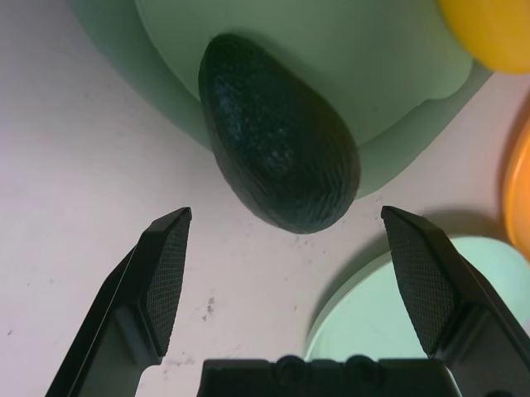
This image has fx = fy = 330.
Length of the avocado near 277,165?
9.6 centimetres

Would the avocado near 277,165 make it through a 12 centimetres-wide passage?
yep

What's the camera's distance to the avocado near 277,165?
13.6 centimetres

